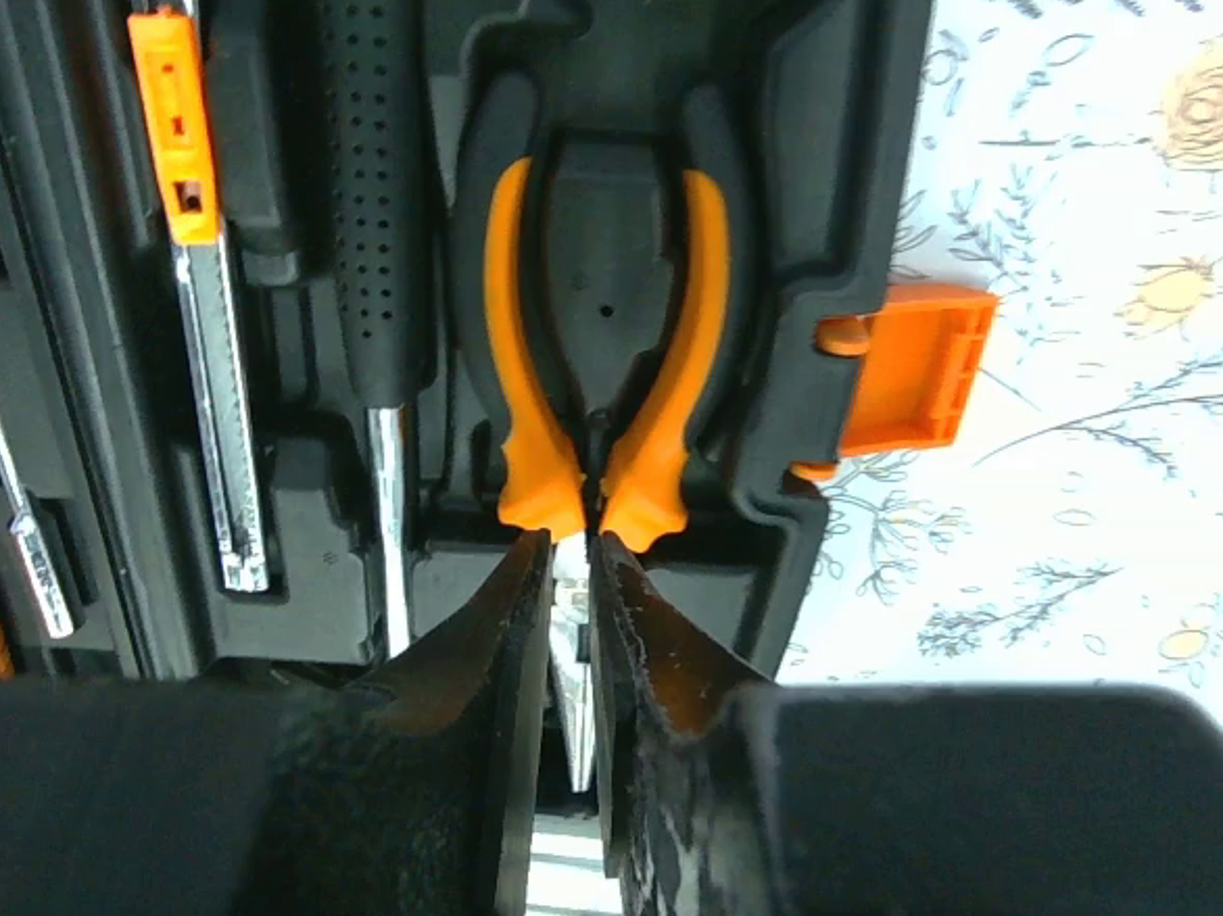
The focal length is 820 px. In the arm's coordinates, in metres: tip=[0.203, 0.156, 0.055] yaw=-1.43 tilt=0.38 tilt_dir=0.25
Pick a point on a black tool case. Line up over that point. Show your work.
Black tool case: pixel (633, 30)
Where the gripper would land: (576, 473)
Error right in the picture ~ 0.011 m
Error up in the picture ~ 0.083 m
Picture right, in the arm's axes = (cos(yaw), sin(yaw)) = (cos(-1.43), sin(-1.43)) = (0.140, -0.990)
Picture up, in the arm's axes = (-sin(yaw), cos(yaw)) = (0.990, 0.140)
Move = error right * picture right + error up * picture up = 0.011 * (0.140, -0.990) + 0.083 * (0.990, 0.140) = (0.084, 0.001) m
New position = tip + move = (0.203, 0.156) + (0.084, 0.001) = (0.287, 0.157) m
Length of the move = sqrt(0.084**2 + 0.001**2) = 0.084 m
Lined up to begin with (within 0.02 m)? 0.084 >= 0.02, so no
